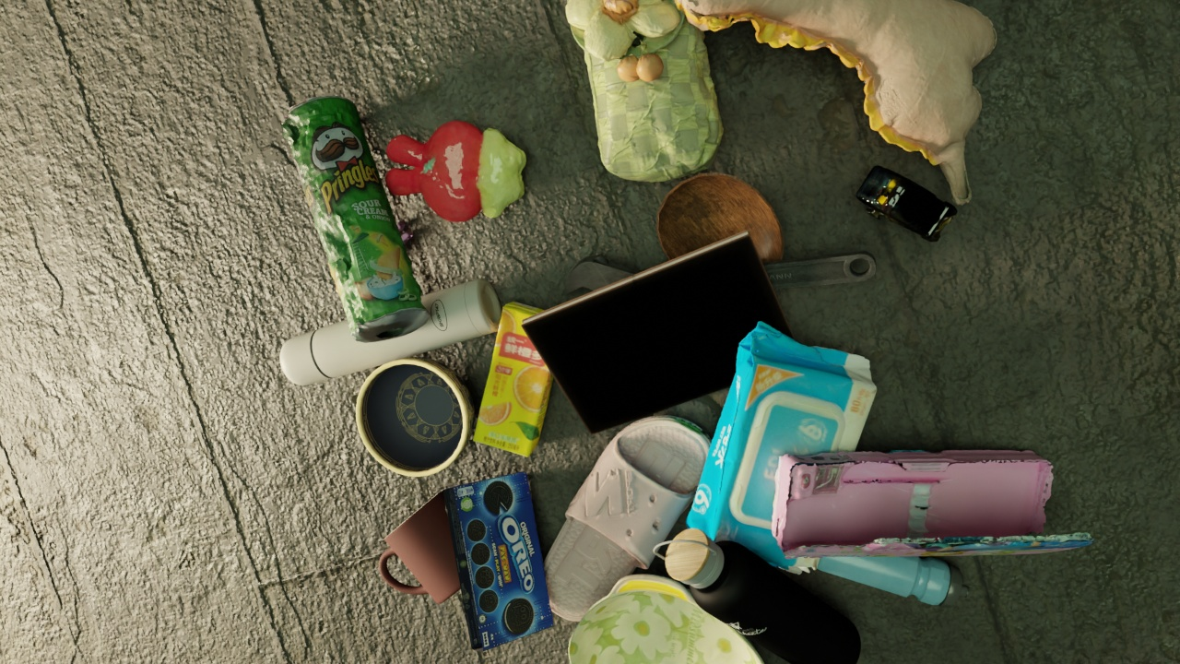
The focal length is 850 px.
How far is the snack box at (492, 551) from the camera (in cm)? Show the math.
Opposite edges: (484, 480), (513, 640)
True size parallel to the image plane: about 15.4 cm
Size in pixels = sqrt((513 - 484)^2 + (640 - 480)^2) = 163 px
Depth = focal length * true size / size in pixels = 850 * 15.4 / 163 = 80.3 cm
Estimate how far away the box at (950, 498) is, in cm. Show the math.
Opposite edges: (774, 538), (1088, 534)
True size parallel to the image plane: about 24.8 cm
Size in pixels = sqrt((1088 - 774)^2 + (538 - 534)^2) = 314 px
Depth = focal length * true size / size in pixels = 850 * 24.8 / 314 = 67.1 cm
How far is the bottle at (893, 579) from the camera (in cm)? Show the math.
Opposite edges: (820, 558), (958, 598)
True size parallel to the image plane: about 12.6 cm
Size in pixels = sqrt((958 - 820)^2 + (598 - 558)^2) = 144 px
Depth = focal length * true size / size in pixels = 850 * 12.6 / 144 = 74.4 cm
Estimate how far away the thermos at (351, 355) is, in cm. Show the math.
Opposite edges: (280, 367), (499, 301)
True size parallel to the image plane: about 22.1 cm
Size in pixels = sqrt((499 - 280)^2 + (367 - 301)^2) = 229 px
Depth = focal length * true size / size in pixels = 850 * 22.1 / 229 = 82.0 cm
